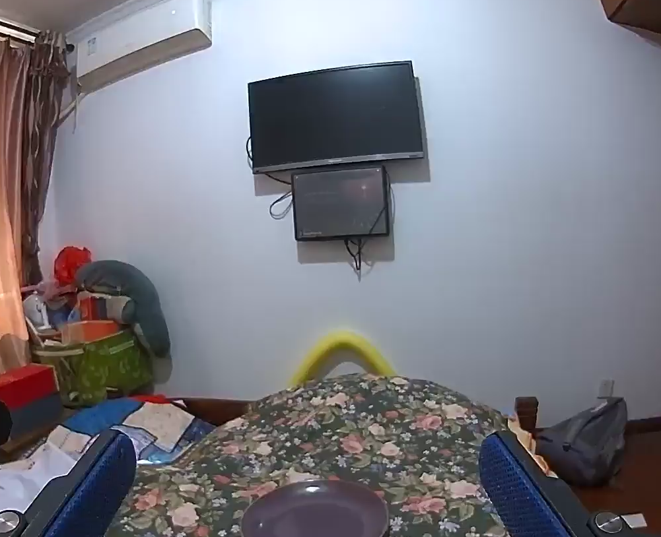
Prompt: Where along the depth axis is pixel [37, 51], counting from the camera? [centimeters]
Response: Roughly 172.3 centimeters.

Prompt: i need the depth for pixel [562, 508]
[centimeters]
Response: Pixel [562, 508] sits about 7.3 centimeters away.

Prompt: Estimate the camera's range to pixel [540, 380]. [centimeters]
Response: The depth is 159.2 centimeters.

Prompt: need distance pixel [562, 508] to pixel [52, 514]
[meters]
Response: Estimated: 0.118 meters.

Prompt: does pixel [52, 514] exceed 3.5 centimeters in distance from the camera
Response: Yes

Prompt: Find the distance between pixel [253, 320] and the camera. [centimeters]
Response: Somewhere near 182.2 centimeters.

